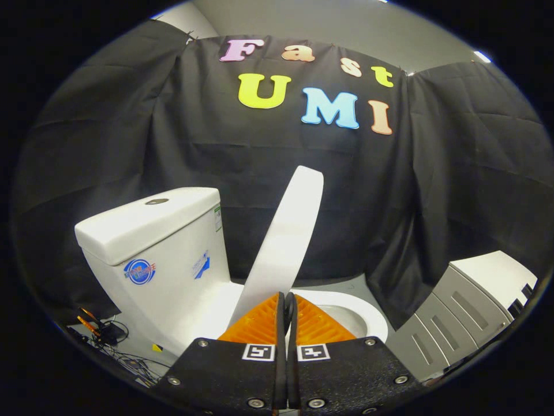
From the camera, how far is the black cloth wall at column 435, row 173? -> 77.8 cm
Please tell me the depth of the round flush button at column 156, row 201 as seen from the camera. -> 32.2 cm
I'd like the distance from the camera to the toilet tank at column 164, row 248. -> 25.2 cm
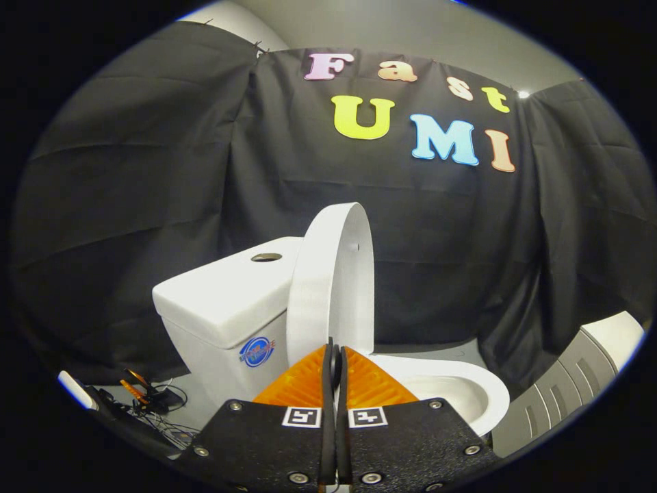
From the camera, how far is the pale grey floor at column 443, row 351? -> 115.0 cm
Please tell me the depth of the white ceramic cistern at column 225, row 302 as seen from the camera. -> 18.3 cm
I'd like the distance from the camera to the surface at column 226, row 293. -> 20.1 cm
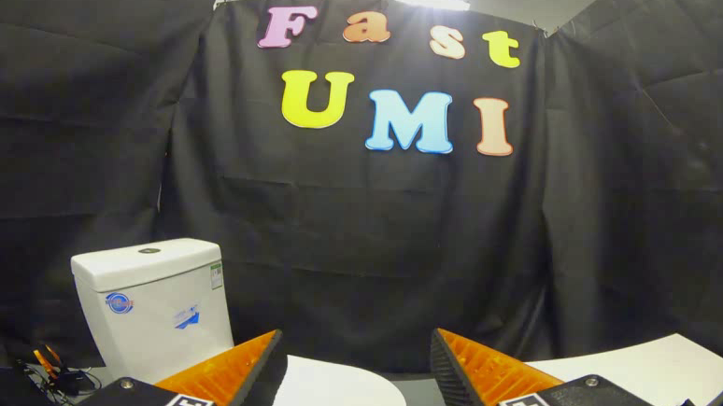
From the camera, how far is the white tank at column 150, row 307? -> 43.1 cm
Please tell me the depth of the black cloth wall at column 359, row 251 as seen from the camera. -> 119.0 cm
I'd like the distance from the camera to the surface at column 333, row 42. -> 115.8 cm
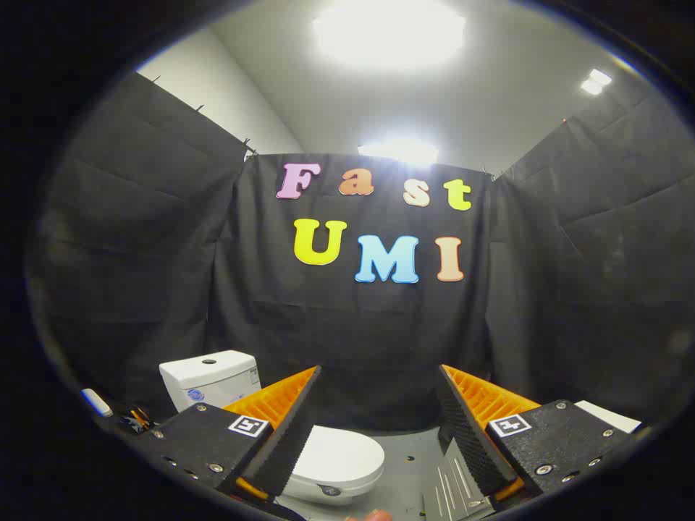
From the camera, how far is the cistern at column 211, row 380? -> 48.7 cm
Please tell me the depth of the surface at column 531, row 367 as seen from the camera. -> 66.4 cm
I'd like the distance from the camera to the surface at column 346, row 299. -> 123.8 cm
